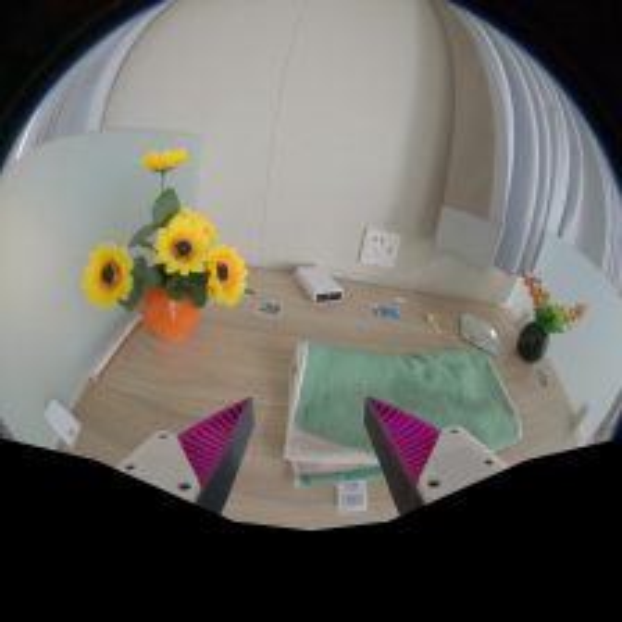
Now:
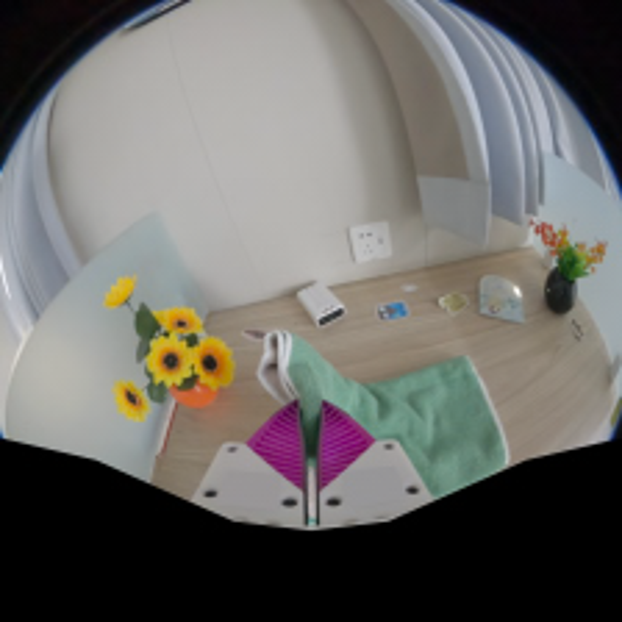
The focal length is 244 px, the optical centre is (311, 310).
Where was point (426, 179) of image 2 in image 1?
[449, 210]
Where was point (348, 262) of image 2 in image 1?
[353, 259]
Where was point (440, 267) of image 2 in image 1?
[428, 295]
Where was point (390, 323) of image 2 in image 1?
[382, 320]
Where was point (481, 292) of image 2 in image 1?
[463, 323]
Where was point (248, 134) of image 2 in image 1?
[324, 112]
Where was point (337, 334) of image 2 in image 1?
[331, 314]
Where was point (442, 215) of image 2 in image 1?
[455, 242]
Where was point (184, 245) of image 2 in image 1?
[210, 180]
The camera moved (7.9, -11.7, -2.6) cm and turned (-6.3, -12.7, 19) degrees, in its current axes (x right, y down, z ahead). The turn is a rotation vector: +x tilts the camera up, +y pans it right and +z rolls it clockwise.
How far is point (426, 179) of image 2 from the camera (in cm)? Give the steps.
In image 1: (449, 210)
Lens distortion: too large to triangulate
Depth ≈ 34.8 cm
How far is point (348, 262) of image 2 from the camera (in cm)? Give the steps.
In image 1: (353, 259)
Lens distortion: small
Without the rotation = (353, 259) rotated by (6.3, 12.7, -19) degrees = (387, 205)
Shift in y = 205 - 262 = -57 px
Pixels from centre = 205 - 310 = -105 px
Depth = (focal length × move down - pixels from centre × move ahead) / shift = (244 × (-11.7) - (-105) × (-2.6)) / (-57) = (-2854.8 - 273) / (-57) = -3127.8 / (-57) = 54.9 cm
